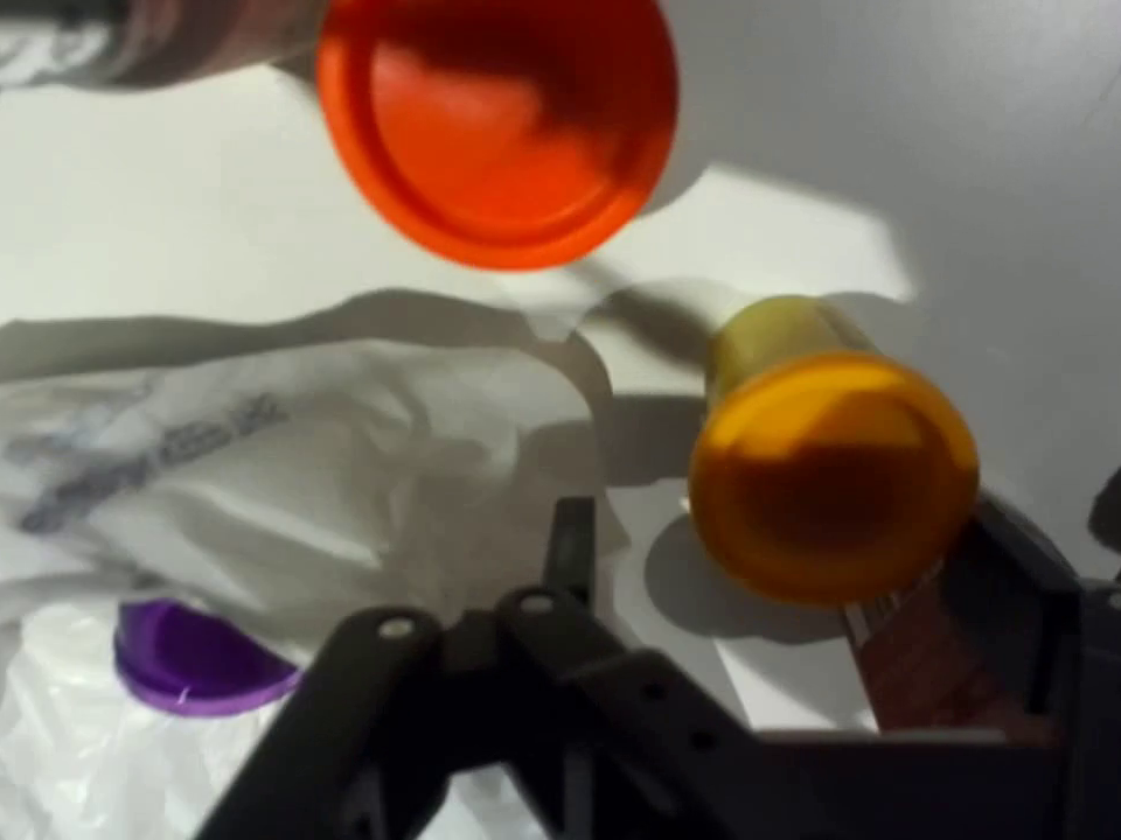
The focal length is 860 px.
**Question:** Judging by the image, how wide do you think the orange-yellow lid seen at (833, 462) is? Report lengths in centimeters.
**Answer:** 5

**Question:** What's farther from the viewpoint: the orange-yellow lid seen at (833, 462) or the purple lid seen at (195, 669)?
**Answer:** purple lid

